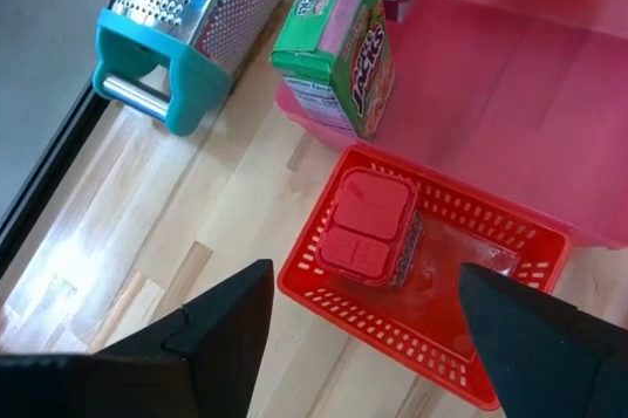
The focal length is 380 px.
In the image, the sideways direction away from the red basket at pixel x=405, y=320 for the gripper is left.
Along the image's vertical axis, the red basket at pixel x=405, y=320 is displaced from the green box at pixel x=338, y=74 in this direction: down.
